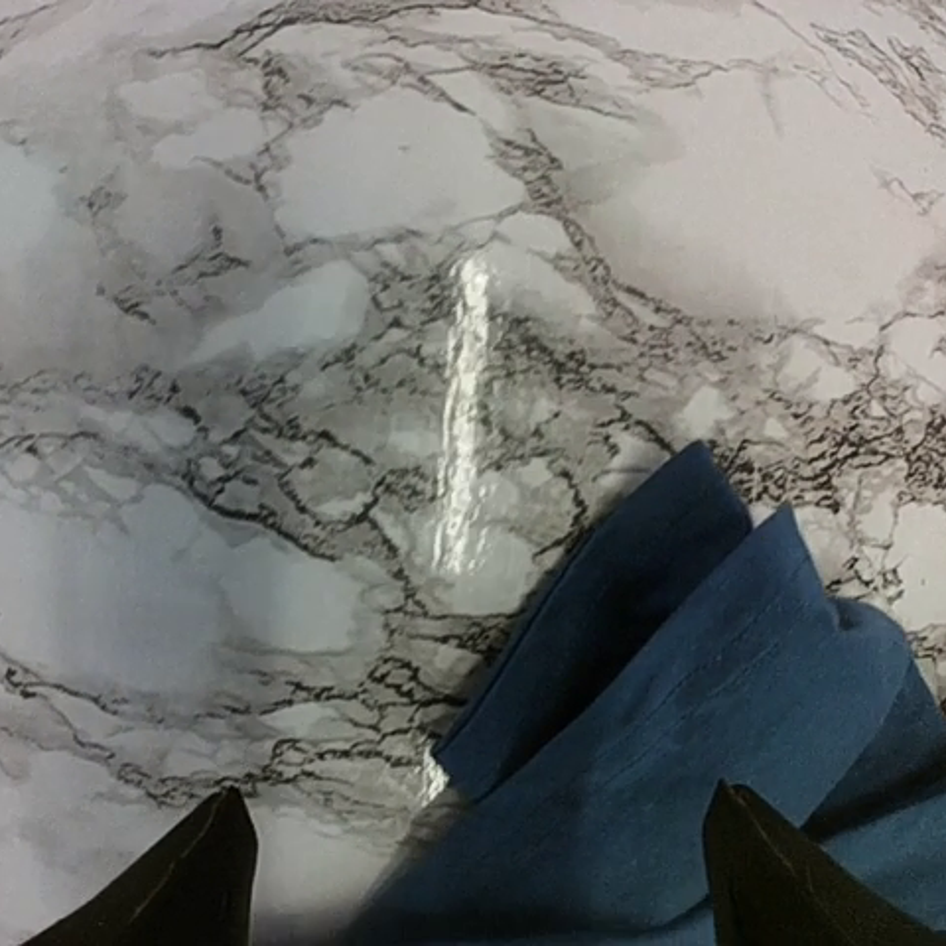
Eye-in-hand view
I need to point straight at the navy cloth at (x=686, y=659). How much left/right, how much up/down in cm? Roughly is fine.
Right 4 cm, up 0 cm.
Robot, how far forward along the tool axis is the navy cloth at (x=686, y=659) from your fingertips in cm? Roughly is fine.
About 4 cm.
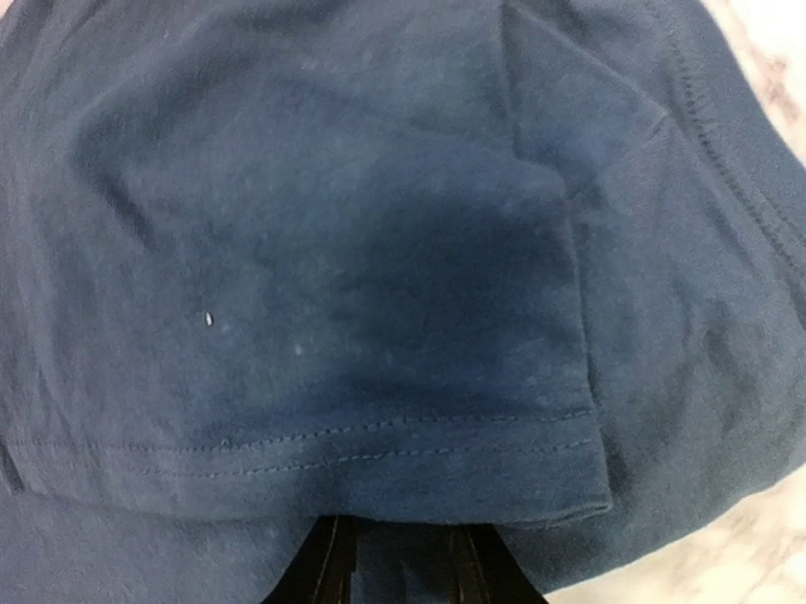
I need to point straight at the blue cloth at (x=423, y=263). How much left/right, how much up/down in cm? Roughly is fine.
Right 1 cm, up 5 cm.
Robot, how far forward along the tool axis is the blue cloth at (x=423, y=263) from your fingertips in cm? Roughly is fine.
About 3 cm.
